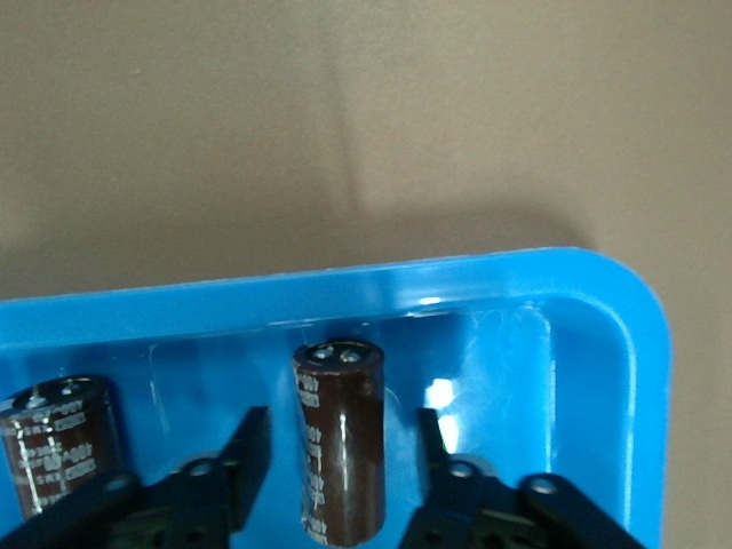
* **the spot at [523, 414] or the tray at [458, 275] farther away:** the spot at [523, 414]
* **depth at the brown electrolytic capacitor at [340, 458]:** 5.1 inches
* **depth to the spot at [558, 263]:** 4.7 inches
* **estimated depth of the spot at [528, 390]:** 6.4 inches
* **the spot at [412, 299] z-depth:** 4.7 inches
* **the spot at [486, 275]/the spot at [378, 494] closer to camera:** the spot at [486, 275]
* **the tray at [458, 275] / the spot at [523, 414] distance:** 3.0 inches
